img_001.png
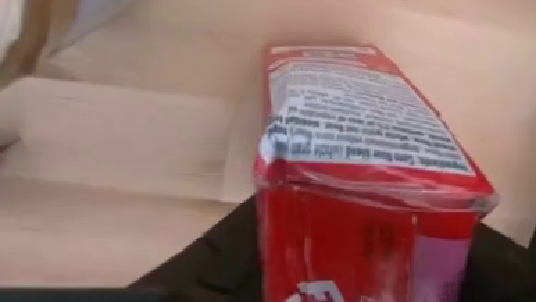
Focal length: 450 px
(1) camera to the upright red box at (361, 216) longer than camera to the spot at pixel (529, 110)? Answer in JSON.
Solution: {"estimate": false}
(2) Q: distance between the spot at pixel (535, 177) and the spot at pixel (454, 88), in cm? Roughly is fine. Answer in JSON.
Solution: {"estimate_cm": 7}
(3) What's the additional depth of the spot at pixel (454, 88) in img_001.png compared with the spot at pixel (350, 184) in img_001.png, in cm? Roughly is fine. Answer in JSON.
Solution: {"estimate_cm": 12}
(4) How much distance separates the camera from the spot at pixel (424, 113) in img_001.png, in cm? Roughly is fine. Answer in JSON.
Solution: {"estimate_cm": 9}
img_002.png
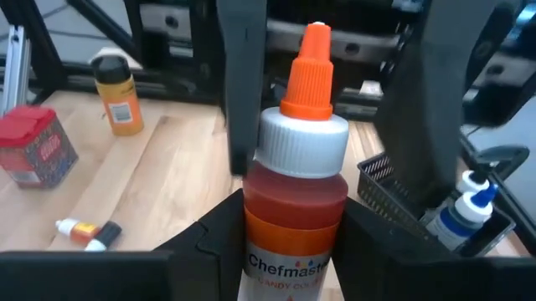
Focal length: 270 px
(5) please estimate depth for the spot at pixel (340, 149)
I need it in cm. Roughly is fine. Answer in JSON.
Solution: {"estimate_cm": 8}
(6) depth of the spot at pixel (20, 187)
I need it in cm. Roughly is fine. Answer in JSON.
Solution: {"estimate_cm": 33}
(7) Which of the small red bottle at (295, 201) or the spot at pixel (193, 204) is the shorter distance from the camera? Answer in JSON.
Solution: {"estimate": "small red bottle at (295, 201)"}
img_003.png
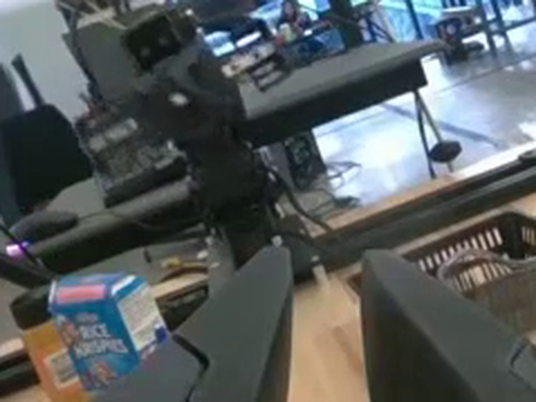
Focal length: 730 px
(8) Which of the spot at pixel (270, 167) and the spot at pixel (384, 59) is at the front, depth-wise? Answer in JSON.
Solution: {"estimate": "spot at pixel (270, 167)"}
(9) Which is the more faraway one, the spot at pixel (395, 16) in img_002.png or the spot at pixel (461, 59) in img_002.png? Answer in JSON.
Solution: {"estimate": "spot at pixel (395, 16) in img_002.png"}
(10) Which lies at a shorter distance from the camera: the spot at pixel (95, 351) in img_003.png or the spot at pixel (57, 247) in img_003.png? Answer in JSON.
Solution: {"estimate": "spot at pixel (95, 351) in img_003.png"}
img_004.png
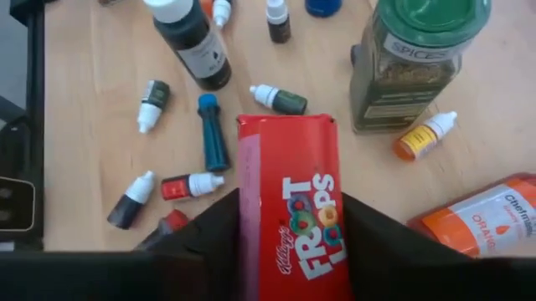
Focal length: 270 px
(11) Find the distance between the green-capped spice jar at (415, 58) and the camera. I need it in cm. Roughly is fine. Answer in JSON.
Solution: {"estimate_cm": 12}
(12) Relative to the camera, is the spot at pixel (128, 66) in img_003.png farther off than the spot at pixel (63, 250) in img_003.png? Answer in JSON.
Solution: {"estimate": false}
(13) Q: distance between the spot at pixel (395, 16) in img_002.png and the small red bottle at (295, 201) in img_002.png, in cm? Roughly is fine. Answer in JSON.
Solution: {"estimate_cm": 9}
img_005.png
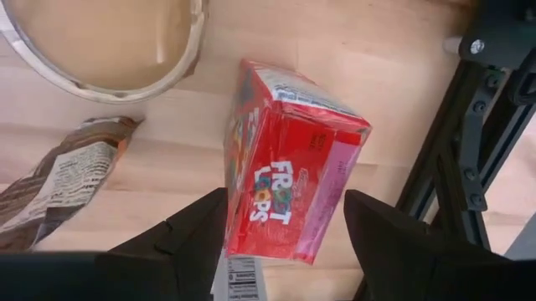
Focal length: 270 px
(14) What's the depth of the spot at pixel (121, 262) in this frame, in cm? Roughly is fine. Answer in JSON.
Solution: {"estimate_cm": 4}
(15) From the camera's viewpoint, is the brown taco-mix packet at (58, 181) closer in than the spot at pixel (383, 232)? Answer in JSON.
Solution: {"estimate": false}
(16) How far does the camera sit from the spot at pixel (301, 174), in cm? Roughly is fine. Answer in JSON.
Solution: {"estimate_cm": 10}
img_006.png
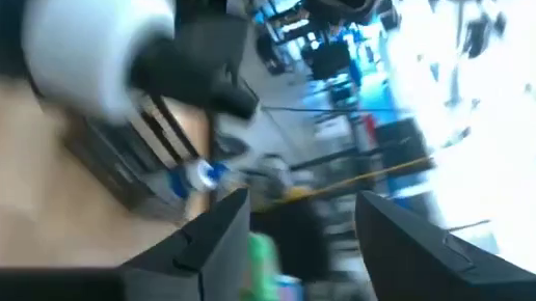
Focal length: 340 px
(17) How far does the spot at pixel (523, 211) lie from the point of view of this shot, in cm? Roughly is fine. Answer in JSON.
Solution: {"estimate_cm": 248}
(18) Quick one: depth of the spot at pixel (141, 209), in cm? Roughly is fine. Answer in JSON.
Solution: {"estimate_cm": 37}
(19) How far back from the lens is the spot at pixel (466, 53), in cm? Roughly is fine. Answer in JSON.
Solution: {"estimate_cm": 301}
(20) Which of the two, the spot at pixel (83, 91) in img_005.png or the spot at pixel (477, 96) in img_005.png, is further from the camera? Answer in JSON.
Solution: {"estimate": "spot at pixel (477, 96) in img_005.png"}
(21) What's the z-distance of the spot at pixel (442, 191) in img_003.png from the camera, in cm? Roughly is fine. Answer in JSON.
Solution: {"estimate_cm": 83}
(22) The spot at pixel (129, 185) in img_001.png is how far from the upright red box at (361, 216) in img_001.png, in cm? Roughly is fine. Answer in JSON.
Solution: {"estimate_cm": 15}
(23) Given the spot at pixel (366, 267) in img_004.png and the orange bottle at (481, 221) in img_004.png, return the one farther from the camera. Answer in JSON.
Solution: {"estimate": "orange bottle at (481, 221) in img_004.png"}
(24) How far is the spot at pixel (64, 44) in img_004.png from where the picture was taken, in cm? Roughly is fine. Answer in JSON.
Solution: {"estimate_cm": 30}
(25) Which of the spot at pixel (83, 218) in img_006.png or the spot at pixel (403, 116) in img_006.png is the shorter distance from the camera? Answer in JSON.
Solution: {"estimate": "spot at pixel (83, 218) in img_006.png"}
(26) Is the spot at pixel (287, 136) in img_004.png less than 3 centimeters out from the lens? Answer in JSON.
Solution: {"estimate": false}
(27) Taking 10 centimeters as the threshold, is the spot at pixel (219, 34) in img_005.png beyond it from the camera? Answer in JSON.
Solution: {"estimate": true}
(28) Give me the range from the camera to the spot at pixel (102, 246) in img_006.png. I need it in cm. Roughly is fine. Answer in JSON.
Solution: {"estimate_cm": 33}
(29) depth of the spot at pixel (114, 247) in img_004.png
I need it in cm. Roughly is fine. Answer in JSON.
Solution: {"estimate_cm": 22}
